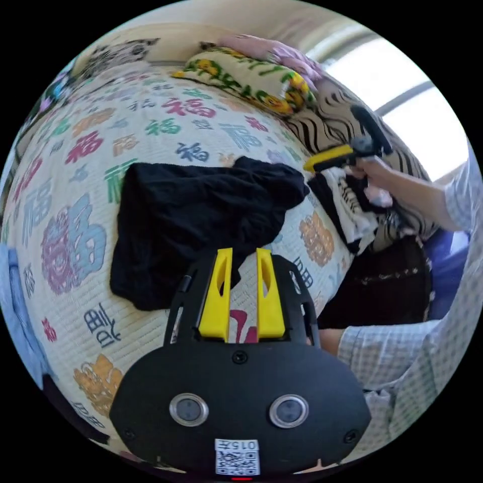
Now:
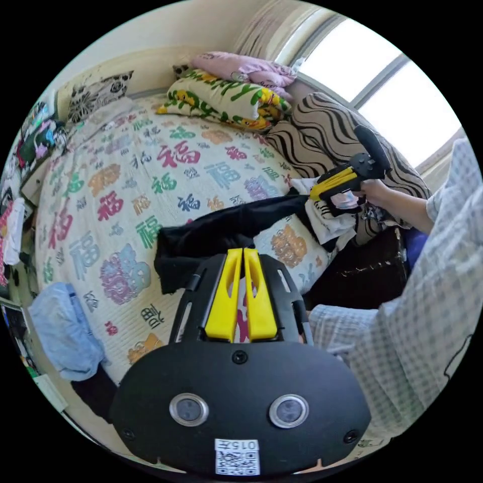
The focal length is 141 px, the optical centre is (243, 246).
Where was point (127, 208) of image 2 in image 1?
[104, 148]
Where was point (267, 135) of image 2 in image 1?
[289, 120]
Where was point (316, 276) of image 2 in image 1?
[340, 280]
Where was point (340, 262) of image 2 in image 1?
[358, 269]
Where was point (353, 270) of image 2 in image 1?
[376, 277]
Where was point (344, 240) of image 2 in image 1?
[365, 243]
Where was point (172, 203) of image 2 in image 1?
[168, 147]
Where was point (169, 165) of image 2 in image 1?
[176, 112]
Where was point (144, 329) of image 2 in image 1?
[91, 345]
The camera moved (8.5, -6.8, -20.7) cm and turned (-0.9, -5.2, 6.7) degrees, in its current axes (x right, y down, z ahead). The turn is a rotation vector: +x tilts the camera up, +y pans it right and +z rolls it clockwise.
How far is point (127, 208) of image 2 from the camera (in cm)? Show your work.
Match in image 1: (104, 148)
Lens distortion: too large to triangulate
Depth ≈ 44.0 cm
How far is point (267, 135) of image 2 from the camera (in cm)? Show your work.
Match in image 1: (289, 120)
Lens distortion: too large to triangulate
Depth ≈ 89.4 cm
